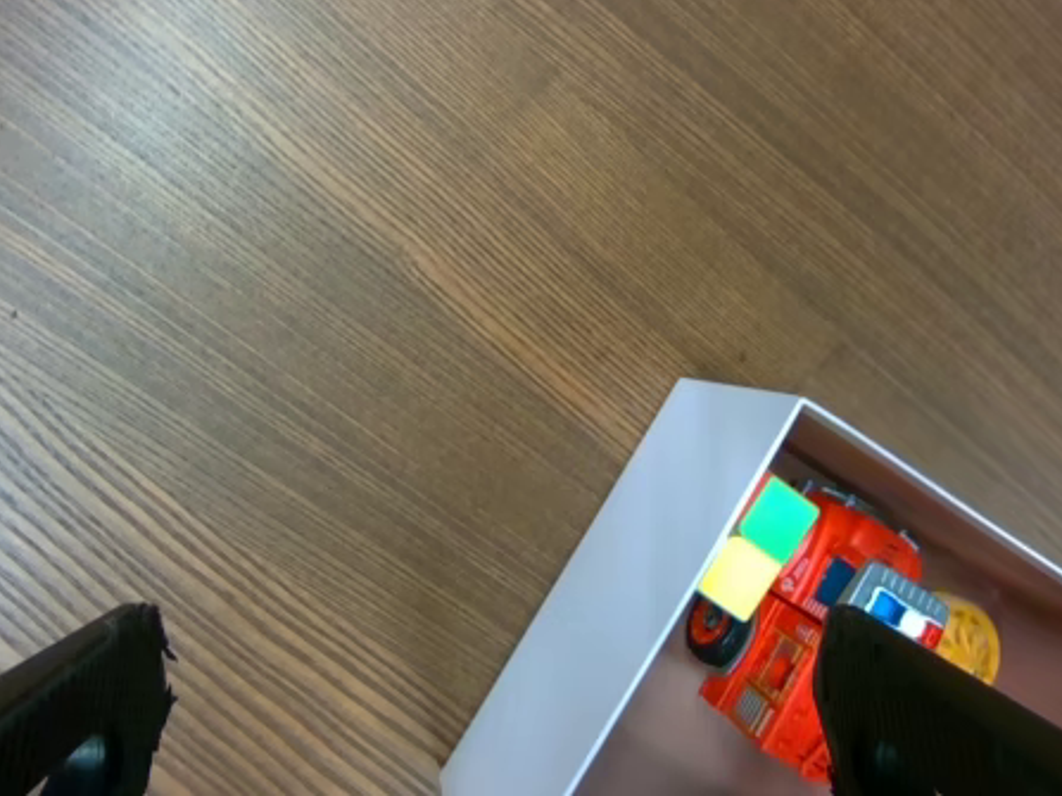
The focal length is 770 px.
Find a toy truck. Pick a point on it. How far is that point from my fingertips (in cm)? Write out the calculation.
Where the fingertips would meet: pixel (488, 643), depth ≈ 9.5 cm
Toy truck: pixel (856, 557), depth ≈ 29.2 cm
Forward = object depth - fingertip depth = 29.2 - 9.5 = 19.7 cm
Right of the fingertips ≈ 13.8 cm
Down from the fingertips ≈ 3.7 cm
Total distance = √(forward² + right² + down²) = √(19.7² + 13.8² + 3.7²) = 24.3 cm
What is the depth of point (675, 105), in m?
0.32
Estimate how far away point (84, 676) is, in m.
0.08
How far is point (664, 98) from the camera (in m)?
0.31
